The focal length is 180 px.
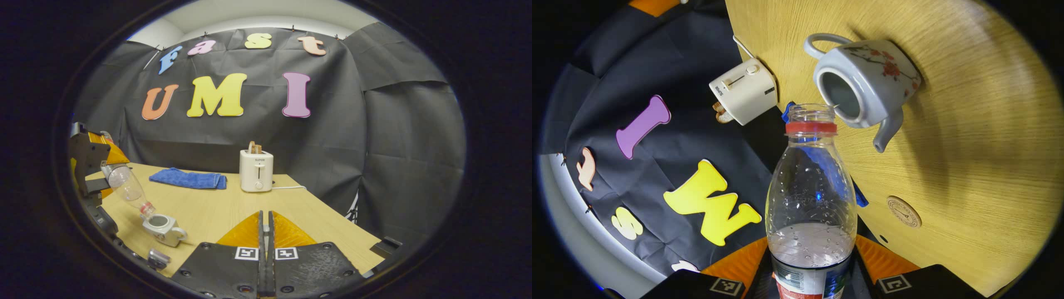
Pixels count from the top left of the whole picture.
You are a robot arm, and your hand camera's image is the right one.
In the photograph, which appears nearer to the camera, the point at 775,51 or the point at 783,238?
the point at 783,238

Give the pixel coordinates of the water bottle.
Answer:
[811,222]

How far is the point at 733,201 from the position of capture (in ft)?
1.955

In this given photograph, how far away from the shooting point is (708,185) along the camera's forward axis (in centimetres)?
57.4

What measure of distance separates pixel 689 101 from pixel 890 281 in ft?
2.377

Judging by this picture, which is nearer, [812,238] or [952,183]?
[812,238]

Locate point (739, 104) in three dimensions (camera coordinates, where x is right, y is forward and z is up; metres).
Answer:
(-0.173, 0.491, 0.155)

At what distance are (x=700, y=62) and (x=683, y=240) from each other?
0.862m

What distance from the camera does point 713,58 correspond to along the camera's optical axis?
549mm

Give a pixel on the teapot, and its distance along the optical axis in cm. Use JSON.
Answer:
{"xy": [866, 85], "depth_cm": 10.3}

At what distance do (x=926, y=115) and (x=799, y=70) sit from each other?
290mm

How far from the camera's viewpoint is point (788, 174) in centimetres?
9.6

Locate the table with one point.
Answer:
[986,143]

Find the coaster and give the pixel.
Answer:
(903, 211)

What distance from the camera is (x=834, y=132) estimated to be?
101 mm

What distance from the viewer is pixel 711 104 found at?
56.6cm

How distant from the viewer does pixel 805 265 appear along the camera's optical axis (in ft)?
0.264

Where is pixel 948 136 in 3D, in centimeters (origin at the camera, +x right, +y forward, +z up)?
(15.1, 13.2, 1.9)

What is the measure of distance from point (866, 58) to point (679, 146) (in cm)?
65.7

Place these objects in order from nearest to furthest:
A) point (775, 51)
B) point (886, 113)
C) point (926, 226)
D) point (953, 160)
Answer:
point (886, 113), point (953, 160), point (926, 226), point (775, 51)

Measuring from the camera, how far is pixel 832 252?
0.083 metres
